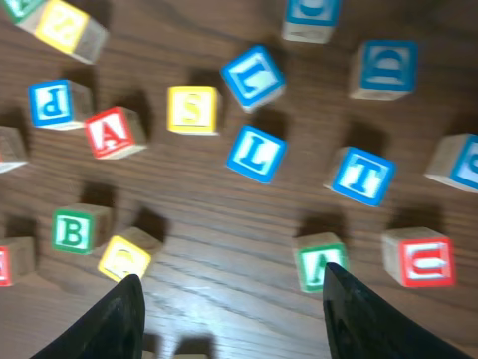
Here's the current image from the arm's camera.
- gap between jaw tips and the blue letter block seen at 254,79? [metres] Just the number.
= 0.150
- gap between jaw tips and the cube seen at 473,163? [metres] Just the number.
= 0.183
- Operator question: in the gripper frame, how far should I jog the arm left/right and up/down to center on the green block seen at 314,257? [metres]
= 0.058 right, then 0.062 down
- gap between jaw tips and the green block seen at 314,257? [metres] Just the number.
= 0.128
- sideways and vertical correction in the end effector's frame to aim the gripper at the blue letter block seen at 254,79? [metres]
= 0.019 right, then 0.043 up
